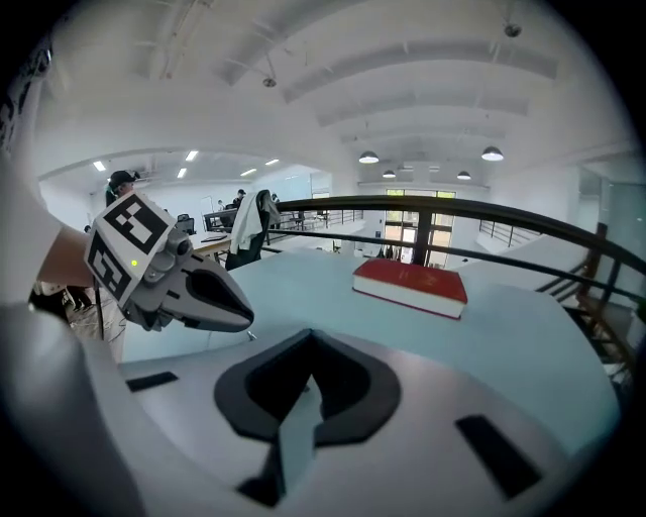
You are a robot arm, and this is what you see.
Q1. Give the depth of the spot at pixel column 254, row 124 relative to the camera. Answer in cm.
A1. 231.3 cm

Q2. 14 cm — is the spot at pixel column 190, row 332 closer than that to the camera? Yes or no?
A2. No

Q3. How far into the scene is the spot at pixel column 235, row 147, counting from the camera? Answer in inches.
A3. 87.5 in

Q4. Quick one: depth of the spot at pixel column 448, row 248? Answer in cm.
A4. 60.1 cm

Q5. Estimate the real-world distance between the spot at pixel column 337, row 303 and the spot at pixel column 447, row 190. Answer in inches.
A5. 256.0 in

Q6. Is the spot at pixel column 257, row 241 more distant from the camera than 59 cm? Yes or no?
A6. Yes

